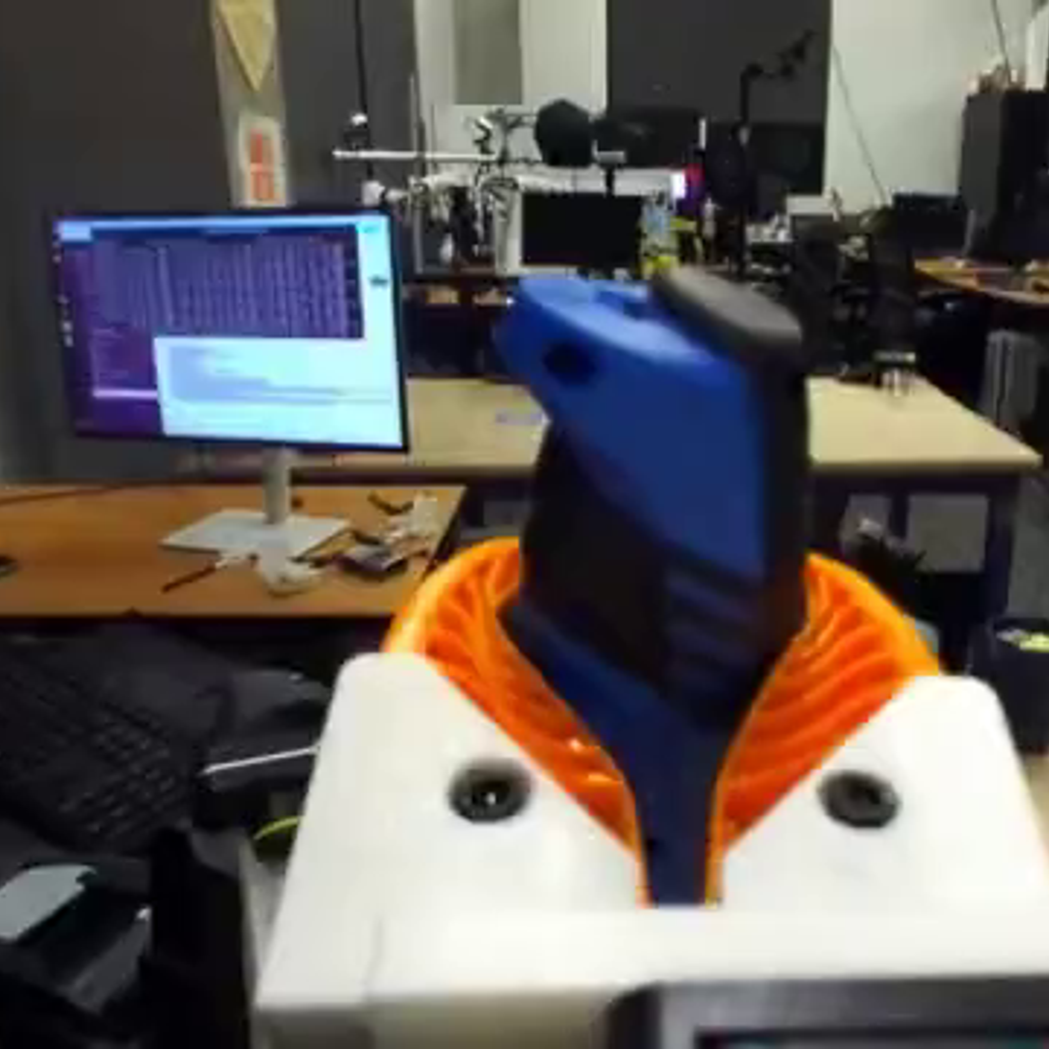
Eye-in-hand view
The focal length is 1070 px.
Q1. Could you tell me the width of the computer monitor at [231, 330]? Round it.
A1. 0.4 m

Q2. Which is nearer in depth, the keyboard at [4, 715] or the computer monitor at [231, 330]?
A2. The keyboard

